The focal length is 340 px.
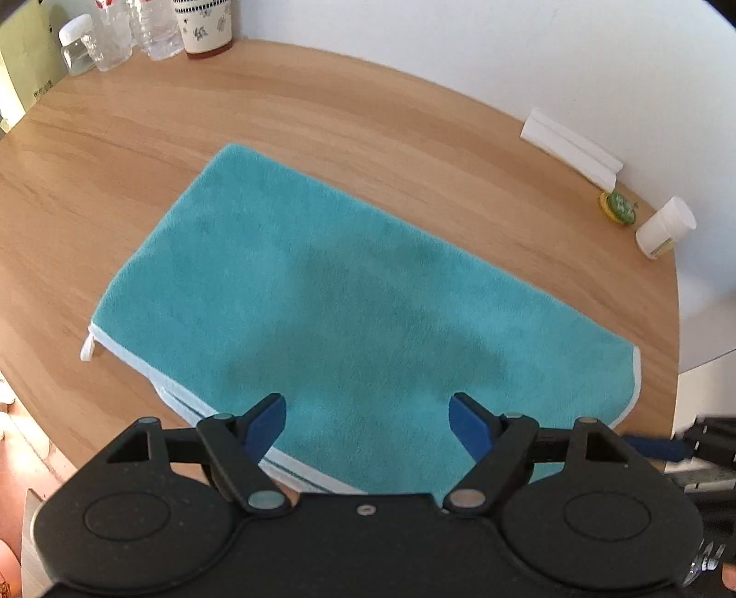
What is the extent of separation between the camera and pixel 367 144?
0.842ft

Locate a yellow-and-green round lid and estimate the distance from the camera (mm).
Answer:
(619, 207), 261 mm

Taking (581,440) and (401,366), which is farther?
(401,366)

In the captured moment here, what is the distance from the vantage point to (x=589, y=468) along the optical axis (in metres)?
0.061

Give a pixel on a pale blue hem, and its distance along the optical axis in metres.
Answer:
[350,295], 0.190 metres

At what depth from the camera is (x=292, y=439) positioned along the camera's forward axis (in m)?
0.158

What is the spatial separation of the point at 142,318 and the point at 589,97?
0.433 meters

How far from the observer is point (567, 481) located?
0.058 meters

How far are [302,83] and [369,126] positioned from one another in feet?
0.334

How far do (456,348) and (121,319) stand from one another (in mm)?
196

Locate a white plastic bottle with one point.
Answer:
(667, 228)

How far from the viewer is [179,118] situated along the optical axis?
0.258 meters

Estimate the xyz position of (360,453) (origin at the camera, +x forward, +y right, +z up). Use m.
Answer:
(0.161, -0.007, -0.069)

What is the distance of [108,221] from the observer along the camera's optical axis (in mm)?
214

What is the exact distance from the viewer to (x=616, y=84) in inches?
8.60

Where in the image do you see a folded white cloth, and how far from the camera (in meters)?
(571, 147), 0.293 meters

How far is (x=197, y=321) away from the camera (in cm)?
17.1

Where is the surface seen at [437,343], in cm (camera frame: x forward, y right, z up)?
(18.8, 3.5, -1.5)

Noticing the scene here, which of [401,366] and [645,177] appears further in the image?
[645,177]

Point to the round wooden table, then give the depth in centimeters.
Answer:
(368, 124), 26.6 centimeters

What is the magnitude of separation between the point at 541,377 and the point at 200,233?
227mm

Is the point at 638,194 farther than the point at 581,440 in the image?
Yes
